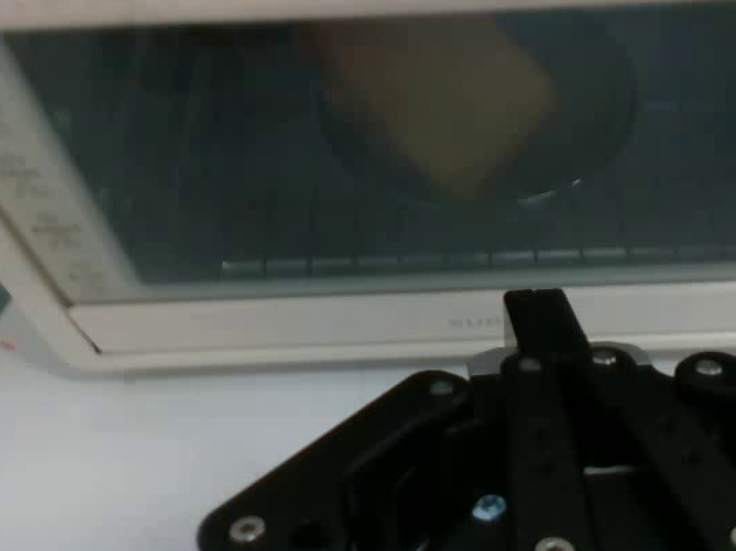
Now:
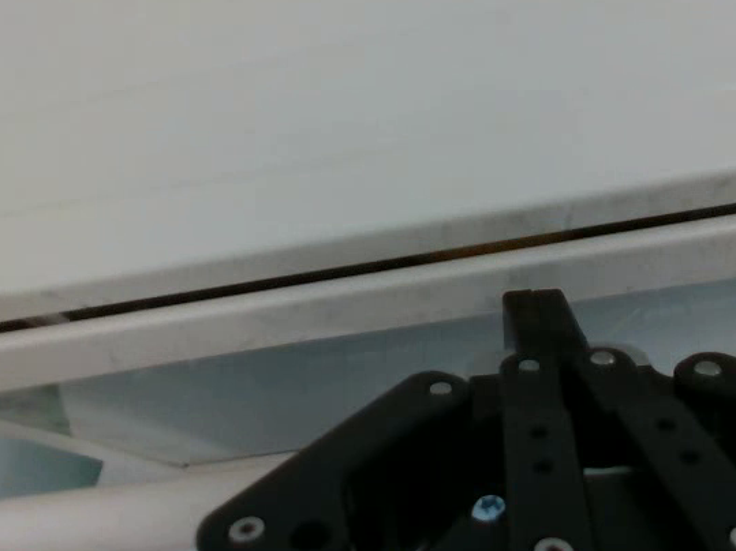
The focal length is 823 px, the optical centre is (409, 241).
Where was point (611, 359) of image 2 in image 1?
on the gripper
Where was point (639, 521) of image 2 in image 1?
on the gripper
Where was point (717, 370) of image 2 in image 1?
on the gripper
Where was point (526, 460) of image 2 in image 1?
on the gripper
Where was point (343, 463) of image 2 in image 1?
on the gripper
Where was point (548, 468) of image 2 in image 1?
on the gripper
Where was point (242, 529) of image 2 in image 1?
on the gripper
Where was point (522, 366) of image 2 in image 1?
on the gripper
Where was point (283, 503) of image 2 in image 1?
on the gripper
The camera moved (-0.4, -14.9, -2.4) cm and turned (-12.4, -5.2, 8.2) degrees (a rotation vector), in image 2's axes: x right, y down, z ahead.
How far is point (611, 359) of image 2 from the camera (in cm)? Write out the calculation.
Match in image 1: it moves with the camera, so can't triangulate
Depth ~ 14.7 cm
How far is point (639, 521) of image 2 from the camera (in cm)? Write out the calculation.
Match in image 1: it moves with the camera, so can't triangulate
Depth ~ 10.8 cm
